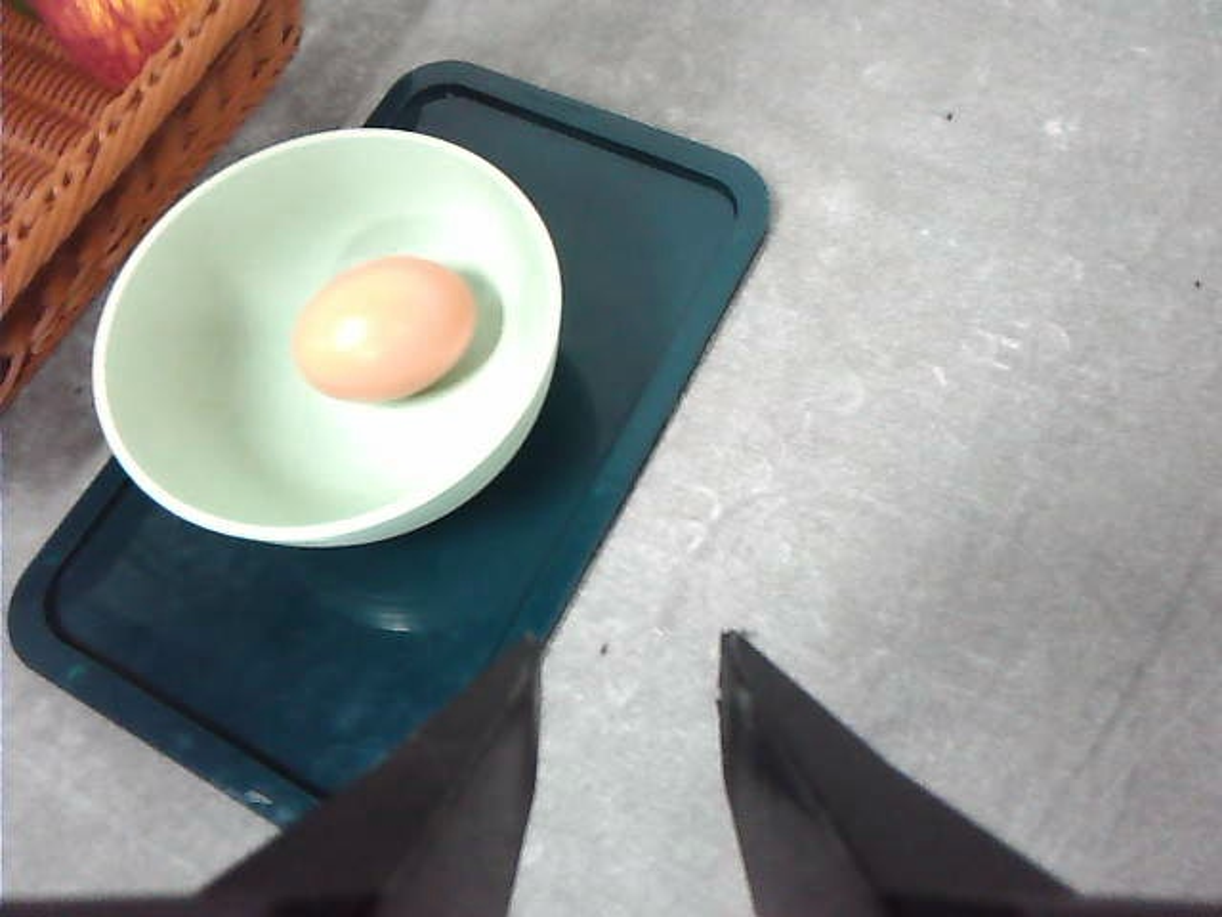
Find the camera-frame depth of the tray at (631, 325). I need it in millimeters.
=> It's 306 millimeters away.
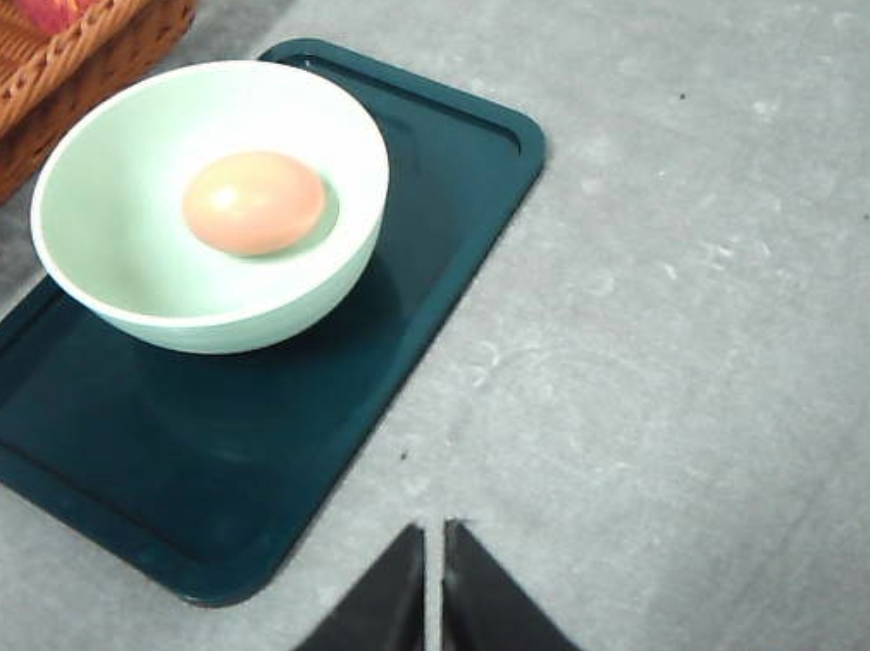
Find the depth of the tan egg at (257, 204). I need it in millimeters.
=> It's 317 millimeters away.
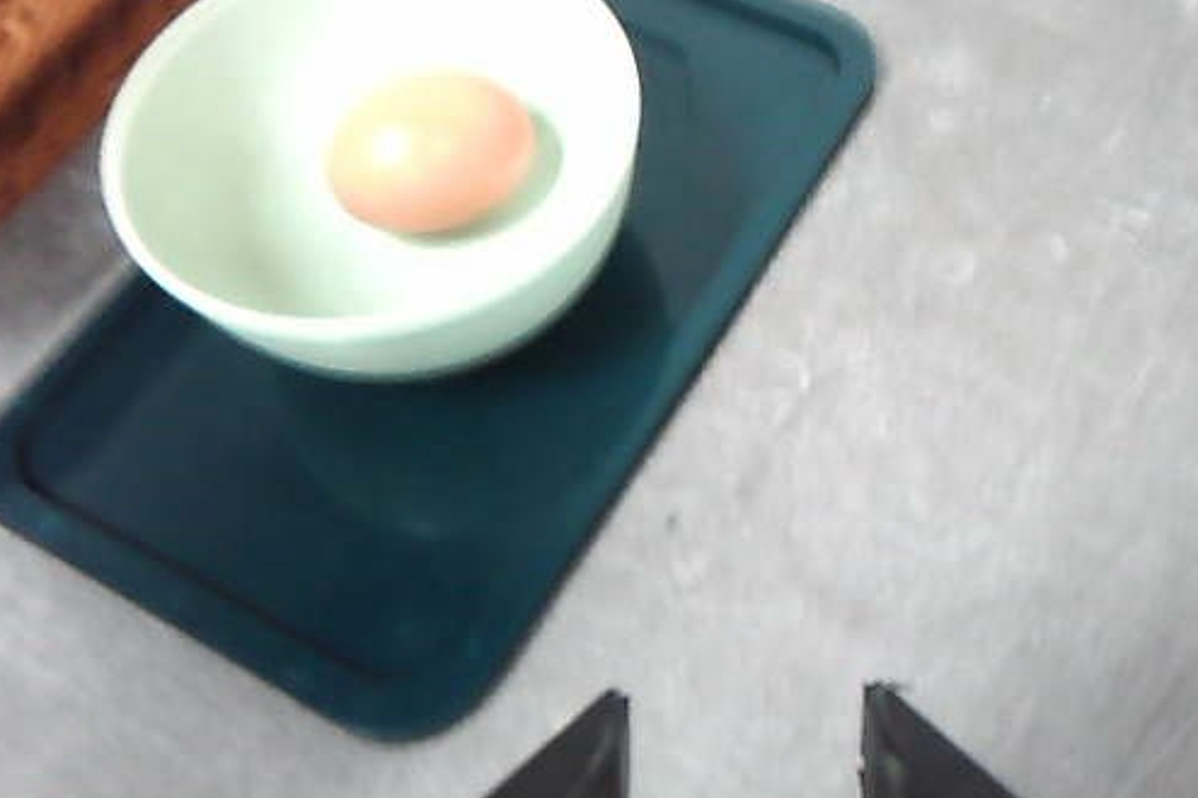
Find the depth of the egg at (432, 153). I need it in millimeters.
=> It's 298 millimeters away.
